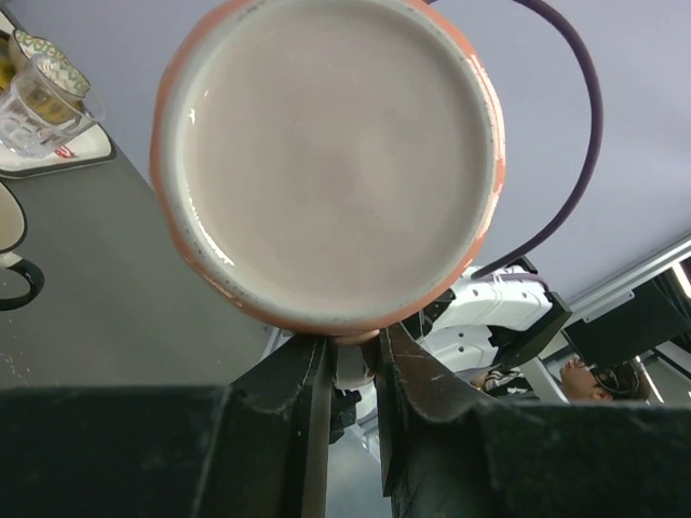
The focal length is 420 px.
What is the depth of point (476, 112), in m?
0.083
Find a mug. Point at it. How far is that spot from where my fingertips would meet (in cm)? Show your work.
Where the fingertips would meet: pixel (353, 314), depth ~ 14.9 cm
Mug: pixel (327, 162), depth ~ 8.3 cm
Ahead = object depth - fingertip depth = 8.3 - 14.9 = -6.6 cm
Right of the fingertips ~ -0.6 cm
Down from the fingertips ~ -3.8 cm
Total distance = sqrt(ahead**2 + right**2 + down**2) = sqrt((-6.6)**2 + (-0.6)**2 + (-3.8)**2) = 7.6 cm
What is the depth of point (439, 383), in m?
0.079
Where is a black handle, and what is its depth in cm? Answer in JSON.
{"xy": [23, 267], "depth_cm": 30.0}
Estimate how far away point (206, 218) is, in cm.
8.4
